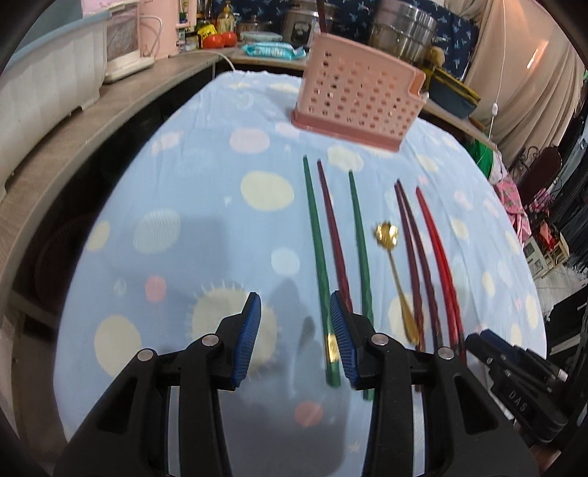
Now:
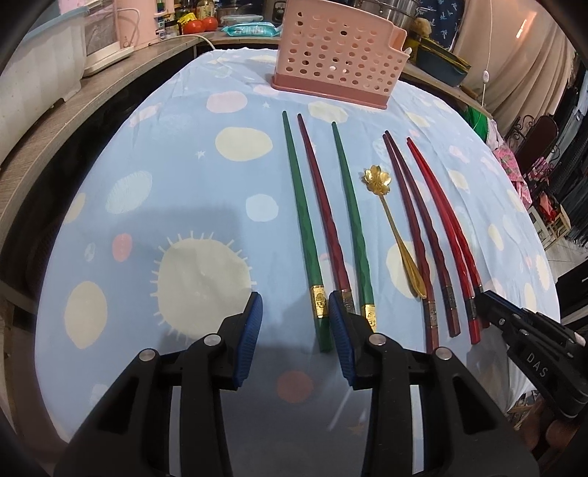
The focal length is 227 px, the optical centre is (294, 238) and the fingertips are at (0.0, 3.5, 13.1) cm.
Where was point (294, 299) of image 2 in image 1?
[310, 344]
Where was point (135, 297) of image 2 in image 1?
[169, 336]
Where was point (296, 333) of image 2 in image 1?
[311, 372]
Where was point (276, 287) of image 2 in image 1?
[296, 334]
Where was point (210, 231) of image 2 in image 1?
[239, 282]
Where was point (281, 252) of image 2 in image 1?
[301, 304]
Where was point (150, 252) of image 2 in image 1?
[184, 298]
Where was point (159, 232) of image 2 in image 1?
[191, 278]
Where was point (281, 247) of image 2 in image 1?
[302, 299]
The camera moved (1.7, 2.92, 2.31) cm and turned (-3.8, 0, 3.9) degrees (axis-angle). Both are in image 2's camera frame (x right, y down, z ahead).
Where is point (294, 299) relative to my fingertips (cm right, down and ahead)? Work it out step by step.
In image 1: (310, 344)
Lens distortion: too large to triangulate
Depth by eye ≈ 12.9 cm
Right of the camera = (x − centre x) × depth / focal length = (294 − 294) × 12.9 / 227 = 0.0 cm
Down from the camera = (y − centre y) × depth / focal length = (299 − 238) × 12.9 / 227 = 3.5 cm
Offset = (right, down, depth) − fingertips = (0.0, 3.5, 12.9) − (0.0, 3.5, 13.1) = (0.0, 0.0, -0.2) cm
Is that point where the fingertips would close? yes
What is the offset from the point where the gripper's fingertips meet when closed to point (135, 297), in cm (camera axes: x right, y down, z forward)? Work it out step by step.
In image 1: (169, 336)
Lens distortion: too large to triangulate
Depth by eye ≈ 11.2 cm
Right of the camera ≈ -9.9 cm
Down from the camera ≈ 3.7 cm
Offset = (right, down, depth) − fingertips = (-9.9, 3.7, 11.2) − (0.0, 3.5, 13.1) = (-9.9, 0.2, -1.9) cm
Is that point where the fingertips would close? no
